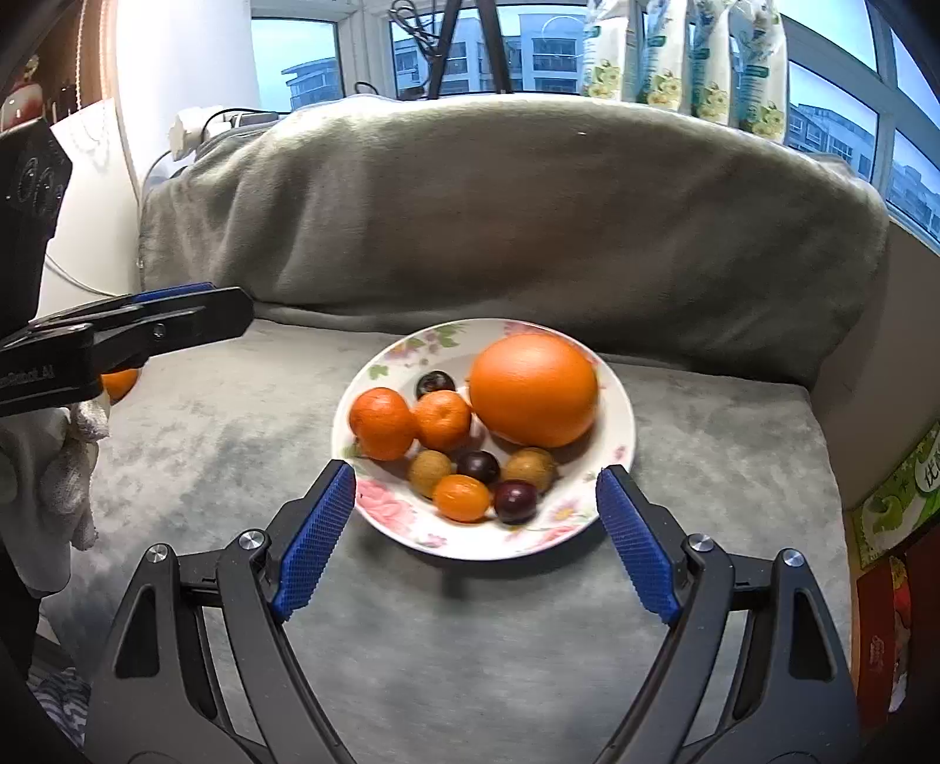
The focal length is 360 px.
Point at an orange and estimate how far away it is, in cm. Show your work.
Location: (533, 385)
Opposite edges: (469, 391), (597, 391)
Size in pixels = 597 − 469 = 128 px
Real size ≈ 7.1 cm
Distance = focal length × real size / size in pixels = 360 × 7.1 / 128 = 20.0 cm
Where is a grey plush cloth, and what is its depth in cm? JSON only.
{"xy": [429, 659], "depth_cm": 13.1}
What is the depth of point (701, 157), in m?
0.162
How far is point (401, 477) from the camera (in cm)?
20.2
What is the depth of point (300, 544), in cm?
7.1
